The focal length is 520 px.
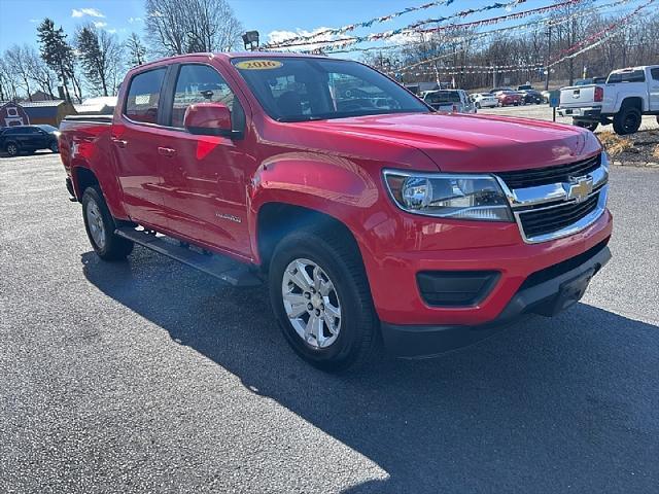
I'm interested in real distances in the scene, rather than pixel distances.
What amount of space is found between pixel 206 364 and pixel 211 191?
1.18 meters

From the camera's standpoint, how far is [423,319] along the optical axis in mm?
2576

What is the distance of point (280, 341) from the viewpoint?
3.67m

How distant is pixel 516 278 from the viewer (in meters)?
2.48

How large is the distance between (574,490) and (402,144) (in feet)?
5.51

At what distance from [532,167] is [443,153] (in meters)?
0.47

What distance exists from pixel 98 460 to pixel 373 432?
1.33 m

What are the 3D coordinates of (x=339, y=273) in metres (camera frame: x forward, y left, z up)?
(2.79, -0.05, -0.14)

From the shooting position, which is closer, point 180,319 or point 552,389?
point 552,389

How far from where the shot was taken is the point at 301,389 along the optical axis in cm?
303

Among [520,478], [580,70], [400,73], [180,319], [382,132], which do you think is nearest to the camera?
[520,478]

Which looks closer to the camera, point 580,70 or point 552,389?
point 552,389

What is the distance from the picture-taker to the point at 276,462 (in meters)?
2.43

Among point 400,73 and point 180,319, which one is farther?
point 400,73

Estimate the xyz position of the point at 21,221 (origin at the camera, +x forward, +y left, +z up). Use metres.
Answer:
(8.38, 4.95, 0.41)

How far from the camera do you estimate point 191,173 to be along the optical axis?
380 cm

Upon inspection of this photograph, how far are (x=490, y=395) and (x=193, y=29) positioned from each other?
5637 cm

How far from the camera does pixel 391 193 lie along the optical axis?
2.50m

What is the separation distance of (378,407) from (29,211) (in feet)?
28.7

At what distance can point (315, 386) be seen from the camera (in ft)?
10.0

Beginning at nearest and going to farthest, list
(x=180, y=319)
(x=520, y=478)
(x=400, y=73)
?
(x=520, y=478)
(x=180, y=319)
(x=400, y=73)

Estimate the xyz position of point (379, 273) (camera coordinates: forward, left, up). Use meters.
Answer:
(2.61, -0.25, -0.13)

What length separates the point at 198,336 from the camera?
3.82 m
